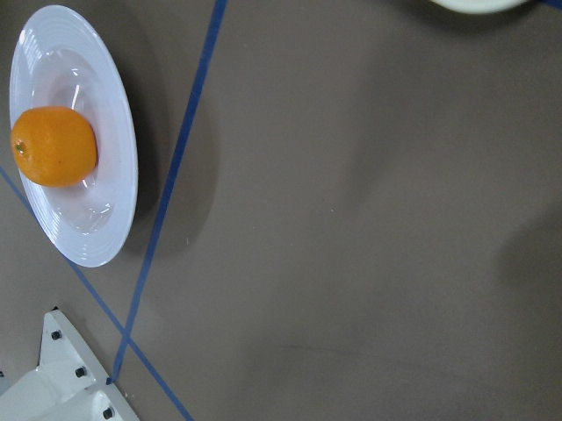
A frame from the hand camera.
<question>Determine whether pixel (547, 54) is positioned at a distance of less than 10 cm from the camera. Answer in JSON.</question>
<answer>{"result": false}</answer>
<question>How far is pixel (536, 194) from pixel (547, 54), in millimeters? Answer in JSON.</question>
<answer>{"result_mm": 57}</answer>
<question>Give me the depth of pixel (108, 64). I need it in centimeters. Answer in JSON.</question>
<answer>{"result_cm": 28.8}</answer>
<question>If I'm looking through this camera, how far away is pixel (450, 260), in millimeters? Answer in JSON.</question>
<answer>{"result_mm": 203}</answer>
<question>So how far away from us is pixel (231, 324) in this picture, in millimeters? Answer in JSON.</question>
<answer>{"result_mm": 316}</answer>
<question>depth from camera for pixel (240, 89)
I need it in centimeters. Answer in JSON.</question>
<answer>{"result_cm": 26.5}</answer>
